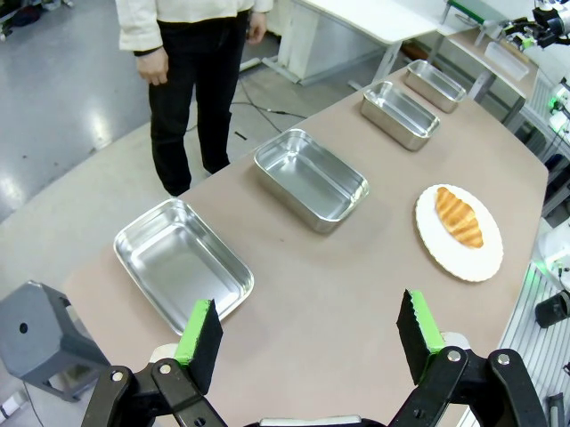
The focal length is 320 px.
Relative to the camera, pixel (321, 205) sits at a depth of 566 millimeters.
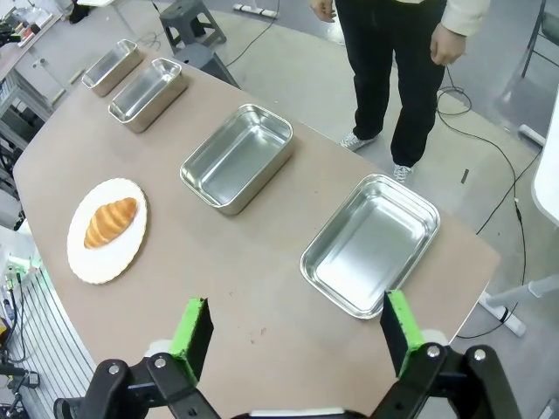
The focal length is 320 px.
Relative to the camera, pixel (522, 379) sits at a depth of 914 millimeters.
